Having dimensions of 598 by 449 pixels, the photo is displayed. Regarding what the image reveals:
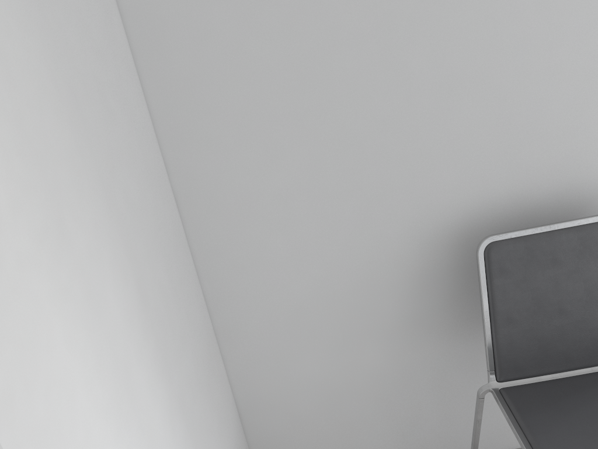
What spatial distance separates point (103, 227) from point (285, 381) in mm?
853

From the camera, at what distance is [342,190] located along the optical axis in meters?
1.29

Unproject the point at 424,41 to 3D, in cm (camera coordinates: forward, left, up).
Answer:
(117, -28, 41)

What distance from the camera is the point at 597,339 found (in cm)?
126

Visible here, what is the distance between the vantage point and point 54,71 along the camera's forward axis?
76 centimetres

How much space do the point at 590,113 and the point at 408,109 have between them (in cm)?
44

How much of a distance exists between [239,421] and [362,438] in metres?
0.38

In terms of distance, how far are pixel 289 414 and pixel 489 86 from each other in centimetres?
106

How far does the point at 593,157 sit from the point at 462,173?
33 centimetres

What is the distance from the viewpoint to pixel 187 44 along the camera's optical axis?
1154mm

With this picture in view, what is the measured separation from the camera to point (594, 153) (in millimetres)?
1279

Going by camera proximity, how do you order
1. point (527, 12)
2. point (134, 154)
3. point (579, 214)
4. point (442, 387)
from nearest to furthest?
point (134, 154) → point (527, 12) → point (579, 214) → point (442, 387)

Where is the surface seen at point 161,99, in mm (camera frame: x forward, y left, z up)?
(1197, 318, 285)

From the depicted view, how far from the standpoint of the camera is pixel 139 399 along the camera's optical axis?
2.76 ft

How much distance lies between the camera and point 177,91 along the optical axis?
1.19 m

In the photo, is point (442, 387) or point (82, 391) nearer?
point (82, 391)

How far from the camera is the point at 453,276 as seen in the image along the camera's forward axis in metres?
1.39

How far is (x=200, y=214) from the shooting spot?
130cm

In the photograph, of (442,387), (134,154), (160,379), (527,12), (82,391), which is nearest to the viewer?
(82,391)

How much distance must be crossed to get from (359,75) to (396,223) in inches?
15.1

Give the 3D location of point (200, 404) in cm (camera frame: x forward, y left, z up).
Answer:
(117, 22, -41)

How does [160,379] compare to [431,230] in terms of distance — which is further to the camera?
[431,230]

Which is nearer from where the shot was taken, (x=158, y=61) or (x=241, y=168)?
(x=158, y=61)
